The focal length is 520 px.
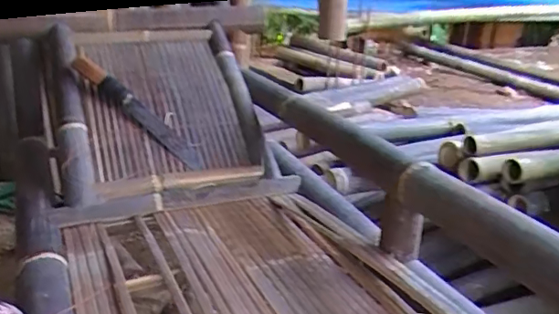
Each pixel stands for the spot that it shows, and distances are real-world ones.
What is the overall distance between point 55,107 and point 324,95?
3.372 feet

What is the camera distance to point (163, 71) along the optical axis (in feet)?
3.592

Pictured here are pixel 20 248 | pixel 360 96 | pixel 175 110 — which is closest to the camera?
pixel 20 248

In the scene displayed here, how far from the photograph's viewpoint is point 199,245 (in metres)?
0.817

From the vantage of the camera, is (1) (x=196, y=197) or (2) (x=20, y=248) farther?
(1) (x=196, y=197)

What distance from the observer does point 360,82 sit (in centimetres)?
199.6

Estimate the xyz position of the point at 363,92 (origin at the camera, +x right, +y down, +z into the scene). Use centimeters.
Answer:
(32.1, -24.5, 196.3)

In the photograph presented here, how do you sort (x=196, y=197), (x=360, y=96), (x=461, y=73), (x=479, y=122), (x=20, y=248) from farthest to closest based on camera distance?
(x=461, y=73), (x=360, y=96), (x=479, y=122), (x=196, y=197), (x=20, y=248)

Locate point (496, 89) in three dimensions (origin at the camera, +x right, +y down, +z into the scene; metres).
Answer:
(1.087, -0.337, 2.591)

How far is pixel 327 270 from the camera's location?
775 millimetres

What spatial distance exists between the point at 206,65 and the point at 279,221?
0.412 meters

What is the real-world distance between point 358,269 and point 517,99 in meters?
2.095

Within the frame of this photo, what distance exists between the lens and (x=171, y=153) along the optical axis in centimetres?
98.4

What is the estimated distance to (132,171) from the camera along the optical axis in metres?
0.950

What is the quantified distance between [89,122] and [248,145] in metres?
0.312

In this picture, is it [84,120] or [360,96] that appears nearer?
[84,120]

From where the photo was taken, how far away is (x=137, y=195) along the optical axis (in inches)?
36.46

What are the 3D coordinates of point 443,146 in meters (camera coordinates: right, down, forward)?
(0.415, -0.027, 1.309)

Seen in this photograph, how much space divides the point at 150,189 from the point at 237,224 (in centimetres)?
17.6

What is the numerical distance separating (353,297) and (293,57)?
6.305 ft

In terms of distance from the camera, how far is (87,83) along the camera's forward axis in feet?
3.328

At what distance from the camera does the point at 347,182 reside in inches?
45.80
